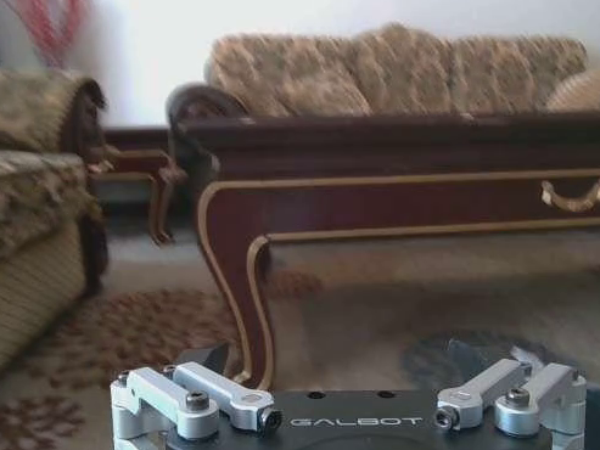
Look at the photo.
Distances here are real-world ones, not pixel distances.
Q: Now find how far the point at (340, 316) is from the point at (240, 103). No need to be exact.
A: 1.1 m
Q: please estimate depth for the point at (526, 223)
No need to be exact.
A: 0.9 m
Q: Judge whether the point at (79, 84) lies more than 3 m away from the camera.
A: no
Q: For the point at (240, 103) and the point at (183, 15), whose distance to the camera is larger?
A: the point at (183, 15)
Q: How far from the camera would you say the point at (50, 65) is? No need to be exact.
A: 2.5 m
